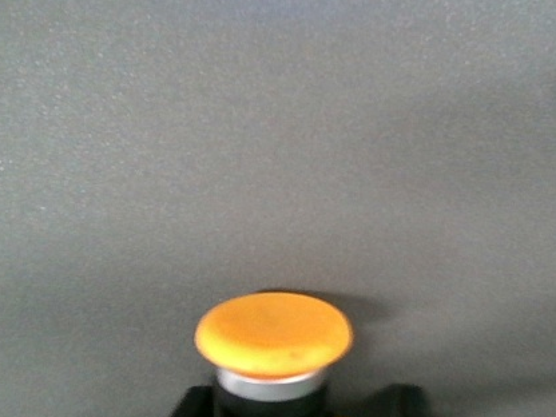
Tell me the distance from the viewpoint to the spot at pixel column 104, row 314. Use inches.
Close to 6.4 inches.
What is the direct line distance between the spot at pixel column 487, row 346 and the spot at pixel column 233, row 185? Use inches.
It comes to 3.5 inches.
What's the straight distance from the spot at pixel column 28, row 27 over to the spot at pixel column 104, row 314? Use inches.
Somewhere around 3.3 inches.
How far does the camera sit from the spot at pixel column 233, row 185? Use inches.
Approximately 5.9 inches.
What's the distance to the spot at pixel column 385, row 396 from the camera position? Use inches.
The camera is 6.1 inches from the spot at pixel column 385, row 396.
